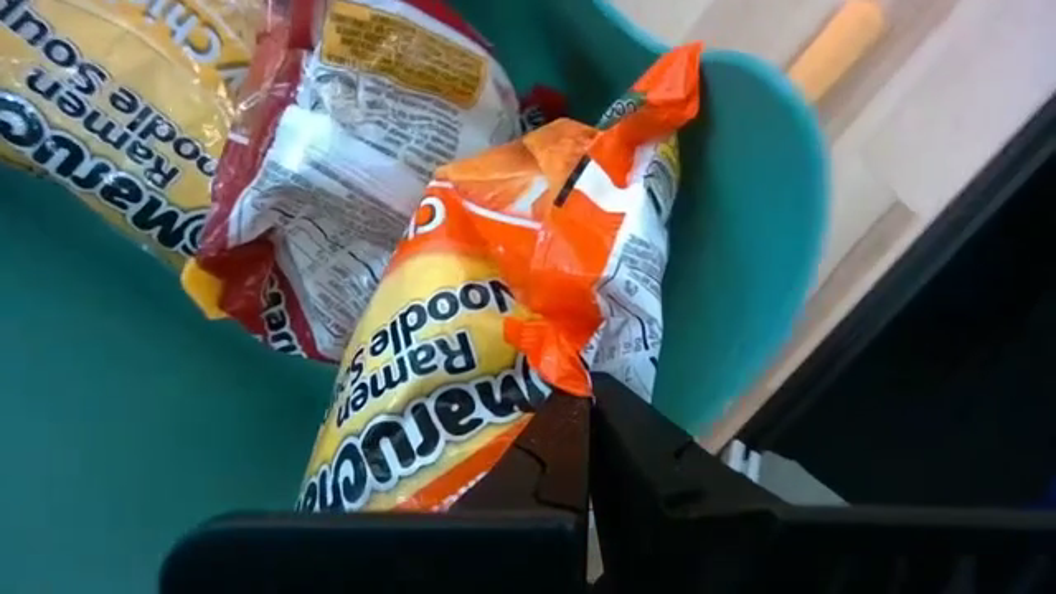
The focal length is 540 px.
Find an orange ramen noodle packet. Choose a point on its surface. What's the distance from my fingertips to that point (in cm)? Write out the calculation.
Where the fingertips would meet: pixel (582, 395), depth ≈ 11.0 cm
Orange ramen noodle packet: pixel (494, 345), depth ≈ 10.3 cm
Ahead = object depth − fingertip depth = 10.3 − 11.0 = -0.7 cm
Right of the fingertips ≈ -1.7 cm
Down from the fingertips ≈ -1.1 cm
Total distance = √(ahead² + right² + down²) = √((-0.7)² + (-1.7)² + (-1.1)²) = 2.1 cm
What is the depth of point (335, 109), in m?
0.121
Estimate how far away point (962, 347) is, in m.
0.264
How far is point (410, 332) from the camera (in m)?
0.106
